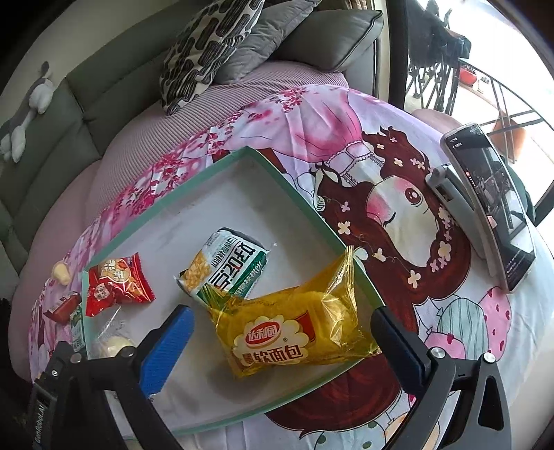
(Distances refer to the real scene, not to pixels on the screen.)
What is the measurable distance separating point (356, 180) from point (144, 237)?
259mm

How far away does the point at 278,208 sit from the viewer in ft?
0.668

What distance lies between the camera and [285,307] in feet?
0.374

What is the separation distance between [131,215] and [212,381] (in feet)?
0.866

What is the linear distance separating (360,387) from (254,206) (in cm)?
19.1

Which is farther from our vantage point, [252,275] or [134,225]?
[134,225]

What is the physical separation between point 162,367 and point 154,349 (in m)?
0.010

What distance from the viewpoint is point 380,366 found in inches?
4.93

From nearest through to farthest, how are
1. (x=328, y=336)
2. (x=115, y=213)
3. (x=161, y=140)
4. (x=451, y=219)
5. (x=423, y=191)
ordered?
1. (x=328, y=336)
2. (x=451, y=219)
3. (x=423, y=191)
4. (x=115, y=213)
5. (x=161, y=140)

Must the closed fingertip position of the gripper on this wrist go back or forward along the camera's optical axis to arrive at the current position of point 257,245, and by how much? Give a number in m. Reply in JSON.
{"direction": "forward", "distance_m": 0.035}

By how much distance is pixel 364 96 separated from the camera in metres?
0.285

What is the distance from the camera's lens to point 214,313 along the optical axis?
134 millimetres

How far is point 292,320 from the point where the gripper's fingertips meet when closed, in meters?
0.021

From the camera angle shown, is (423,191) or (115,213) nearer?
(423,191)

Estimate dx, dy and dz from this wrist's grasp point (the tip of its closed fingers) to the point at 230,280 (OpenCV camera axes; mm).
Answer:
(-38, -10, 22)

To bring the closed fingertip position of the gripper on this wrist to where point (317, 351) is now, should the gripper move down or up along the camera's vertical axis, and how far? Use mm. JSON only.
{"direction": "down", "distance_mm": 20}

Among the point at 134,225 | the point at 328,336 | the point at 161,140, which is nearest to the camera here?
the point at 328,336

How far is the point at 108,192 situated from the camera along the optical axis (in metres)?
0.349

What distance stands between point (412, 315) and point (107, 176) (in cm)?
64.0

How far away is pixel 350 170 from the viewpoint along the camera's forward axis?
21.0 centimetres

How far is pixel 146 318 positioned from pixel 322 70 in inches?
24.81

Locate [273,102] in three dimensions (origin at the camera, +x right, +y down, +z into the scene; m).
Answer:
(-0.014, -0.252, 0.319)

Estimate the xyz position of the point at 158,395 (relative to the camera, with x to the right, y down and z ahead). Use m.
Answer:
(-0.120, 0.147, 0.143)

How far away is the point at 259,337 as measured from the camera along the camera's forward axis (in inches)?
4.45

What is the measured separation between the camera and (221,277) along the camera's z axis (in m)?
0.154

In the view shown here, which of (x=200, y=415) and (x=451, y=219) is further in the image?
(x=451, y=219)

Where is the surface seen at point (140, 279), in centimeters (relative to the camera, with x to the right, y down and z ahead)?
(-15.3, 3.8, 19.4)
